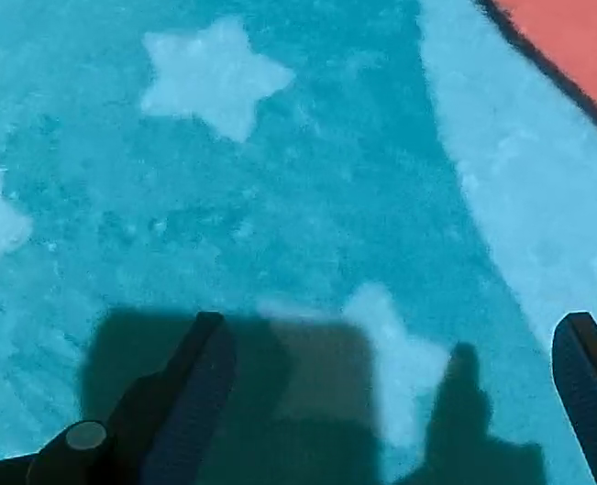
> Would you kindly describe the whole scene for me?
The view looks down on a soft, plush turquoise fabric decorated with pale stars. A lighter blue area and a red patch with a dark outline appear towards the upper right. Dark gripper parts show at the lower edges, and shadows fall across the lower part of the fabric.
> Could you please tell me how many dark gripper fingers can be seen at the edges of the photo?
Two gripper fingers
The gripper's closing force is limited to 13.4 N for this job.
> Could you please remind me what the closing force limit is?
13.4 N
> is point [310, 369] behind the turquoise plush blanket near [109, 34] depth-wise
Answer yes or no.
no
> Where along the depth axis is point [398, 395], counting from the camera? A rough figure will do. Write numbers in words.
seven inches
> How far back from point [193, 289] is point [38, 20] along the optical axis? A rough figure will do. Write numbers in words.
one inch
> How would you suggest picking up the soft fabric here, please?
Pinch a fold gently and lift slowly
